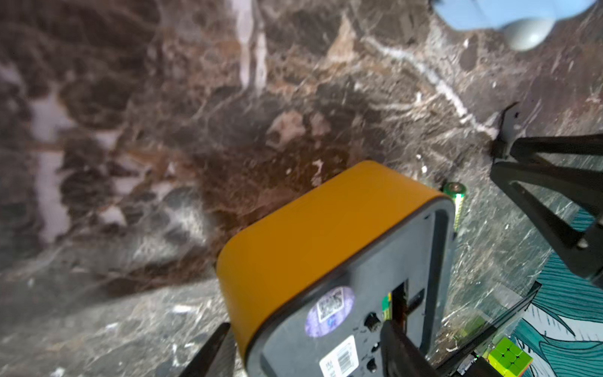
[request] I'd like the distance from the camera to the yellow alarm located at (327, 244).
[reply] It's about 9.0 centimetres away.
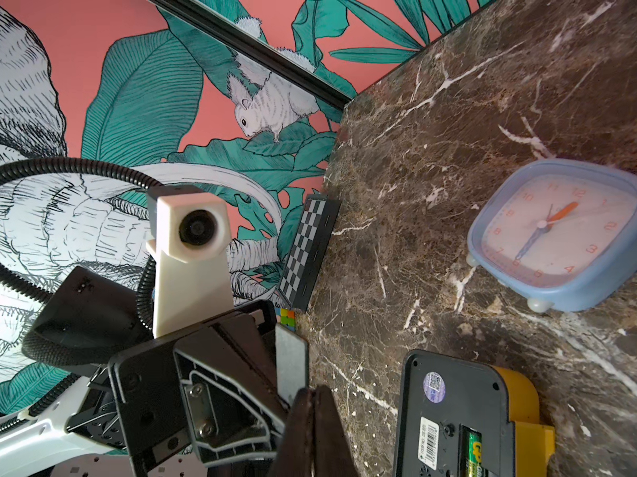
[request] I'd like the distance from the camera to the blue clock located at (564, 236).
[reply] It's about 18.9 centimetres away.
